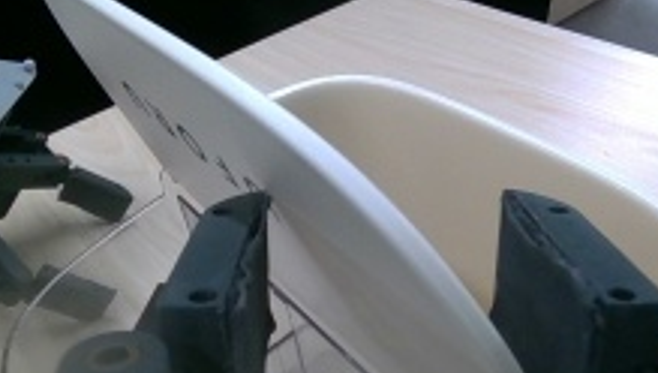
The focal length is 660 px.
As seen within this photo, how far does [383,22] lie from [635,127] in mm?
267

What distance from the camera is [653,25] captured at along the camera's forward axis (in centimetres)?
168.4

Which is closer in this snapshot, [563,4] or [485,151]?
[485,151]

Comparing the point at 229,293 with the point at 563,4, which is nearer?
the point at 229,293

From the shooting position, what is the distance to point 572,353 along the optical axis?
0.078 meters

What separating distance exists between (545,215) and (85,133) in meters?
0.484

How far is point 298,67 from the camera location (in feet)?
1.858

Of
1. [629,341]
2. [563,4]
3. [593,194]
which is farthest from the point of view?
[563,4]

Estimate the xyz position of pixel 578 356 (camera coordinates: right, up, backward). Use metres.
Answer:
(0.029, -0.020, -0.076)

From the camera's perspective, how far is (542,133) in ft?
1.441

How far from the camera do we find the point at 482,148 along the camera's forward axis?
20.9 centimetres

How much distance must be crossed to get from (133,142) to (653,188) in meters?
0.359

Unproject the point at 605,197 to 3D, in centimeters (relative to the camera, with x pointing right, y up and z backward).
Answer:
(7.5, -0.3, -17.6)

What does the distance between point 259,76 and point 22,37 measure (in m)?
0.451

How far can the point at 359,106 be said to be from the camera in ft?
0.793

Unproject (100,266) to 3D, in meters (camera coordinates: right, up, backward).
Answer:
(-0.133, -0.046, -0.379)

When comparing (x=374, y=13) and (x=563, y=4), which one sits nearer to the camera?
(x=374, y=13)

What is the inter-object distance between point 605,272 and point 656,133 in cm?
39.1

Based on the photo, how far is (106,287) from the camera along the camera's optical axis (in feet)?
1.143

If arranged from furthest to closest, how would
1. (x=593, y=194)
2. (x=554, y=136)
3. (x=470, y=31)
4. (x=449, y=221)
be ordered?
(x=470, y=31) > (x=554, y=136) > (x=449, y=221) > (x=593, y=194)

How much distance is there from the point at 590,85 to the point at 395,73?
0.149 meters

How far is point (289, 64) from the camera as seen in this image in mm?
572

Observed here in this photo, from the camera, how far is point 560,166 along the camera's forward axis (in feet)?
0.611
